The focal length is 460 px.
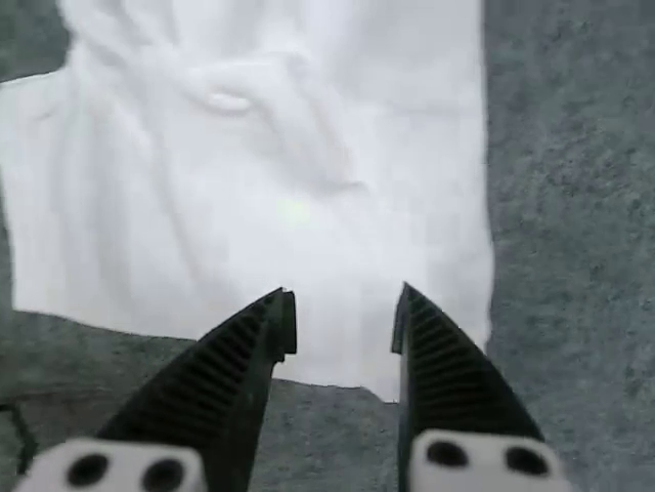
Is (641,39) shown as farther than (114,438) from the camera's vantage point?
Yes

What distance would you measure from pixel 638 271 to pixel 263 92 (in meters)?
0.180

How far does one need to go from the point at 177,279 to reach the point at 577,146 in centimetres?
17.4

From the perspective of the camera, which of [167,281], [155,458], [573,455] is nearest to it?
[155,458]

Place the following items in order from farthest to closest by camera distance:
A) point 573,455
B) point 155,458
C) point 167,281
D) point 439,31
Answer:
point 573,455, point 167,281, point 439,31, point 155,458

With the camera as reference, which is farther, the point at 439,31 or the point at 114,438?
the point at 439,31

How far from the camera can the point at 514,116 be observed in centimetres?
17.7

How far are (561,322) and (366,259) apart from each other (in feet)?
0.327

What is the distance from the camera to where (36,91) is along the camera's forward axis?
0.170 m

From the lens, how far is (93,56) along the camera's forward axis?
16.5cm

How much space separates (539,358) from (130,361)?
201 mm

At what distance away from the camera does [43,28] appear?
6.30 inches

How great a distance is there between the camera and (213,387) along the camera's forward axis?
0.093 metres

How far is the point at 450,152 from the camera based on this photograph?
0.183m

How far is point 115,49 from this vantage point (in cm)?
16.4

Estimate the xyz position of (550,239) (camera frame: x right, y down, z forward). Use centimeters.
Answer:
(9.8, 0.0, 20.0)

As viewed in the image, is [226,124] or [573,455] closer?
[226,124]

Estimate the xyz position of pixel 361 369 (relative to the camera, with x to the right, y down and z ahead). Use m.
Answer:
(0.020, 0.065, 0.233)

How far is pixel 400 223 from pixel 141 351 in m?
0.138

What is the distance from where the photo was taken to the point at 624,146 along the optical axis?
0.598 ft

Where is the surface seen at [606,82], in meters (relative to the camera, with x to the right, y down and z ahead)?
(0.105, -0.058, 0.172)

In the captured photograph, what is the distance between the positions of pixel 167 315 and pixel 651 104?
0.714 ft

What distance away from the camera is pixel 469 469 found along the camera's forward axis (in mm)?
71
